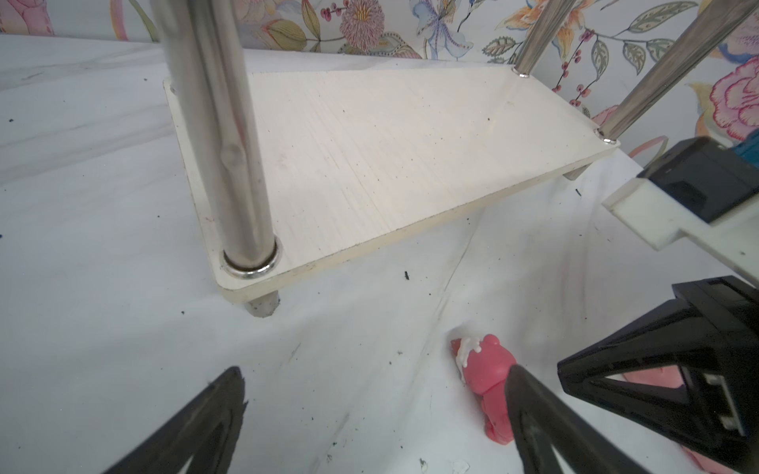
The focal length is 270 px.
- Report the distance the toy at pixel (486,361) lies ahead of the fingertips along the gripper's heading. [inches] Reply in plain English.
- Depth-wise, along the approach, the toy at pixel (486,361) lies in front of the fingers by 2.5 in.
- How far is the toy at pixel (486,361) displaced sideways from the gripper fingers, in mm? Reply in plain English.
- Lining my fingers up with the toy at pixel (486,361) takes a sideways move of 79 mm to the right.
